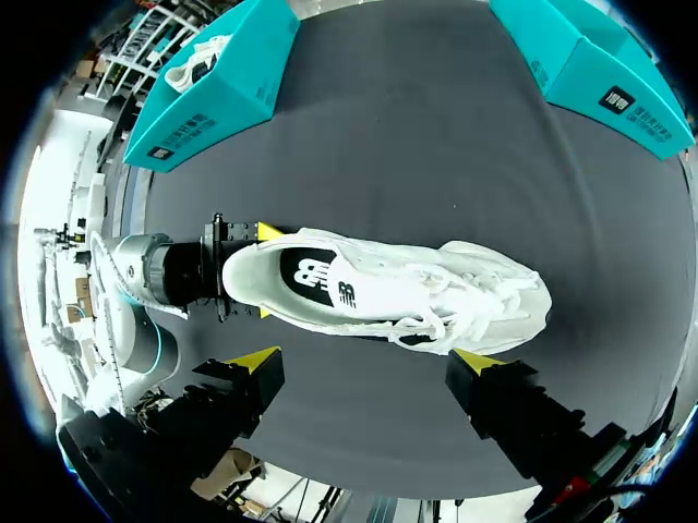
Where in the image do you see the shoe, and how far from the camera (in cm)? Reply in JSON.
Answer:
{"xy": [437, 294], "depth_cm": 14.9}

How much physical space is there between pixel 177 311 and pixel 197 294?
7.6 centimetres

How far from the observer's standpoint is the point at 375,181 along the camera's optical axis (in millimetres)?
241

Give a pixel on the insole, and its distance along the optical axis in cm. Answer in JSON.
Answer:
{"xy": [316, 278], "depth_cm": 22.1}

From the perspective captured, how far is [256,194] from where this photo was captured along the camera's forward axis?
28.3cm

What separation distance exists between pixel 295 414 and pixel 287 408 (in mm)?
16

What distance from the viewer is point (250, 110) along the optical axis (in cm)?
24.2

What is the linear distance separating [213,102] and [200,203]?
186mm

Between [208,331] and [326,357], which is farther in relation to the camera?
[208,331]

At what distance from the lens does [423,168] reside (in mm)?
227

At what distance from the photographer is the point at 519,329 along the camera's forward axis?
15.7 centimetres

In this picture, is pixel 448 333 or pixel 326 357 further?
pixel 326 357

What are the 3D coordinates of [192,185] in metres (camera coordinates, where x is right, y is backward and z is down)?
(-0.336, -0.327, -0.159)

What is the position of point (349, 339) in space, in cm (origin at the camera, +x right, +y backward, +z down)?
(-2.0, -25.9, 8.4)

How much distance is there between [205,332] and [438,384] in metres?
0.392

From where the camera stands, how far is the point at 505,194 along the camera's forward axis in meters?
0.206

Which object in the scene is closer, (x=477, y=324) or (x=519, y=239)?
(x=477, y=324)

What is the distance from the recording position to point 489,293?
144mm

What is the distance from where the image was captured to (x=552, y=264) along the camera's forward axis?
0.195 meters
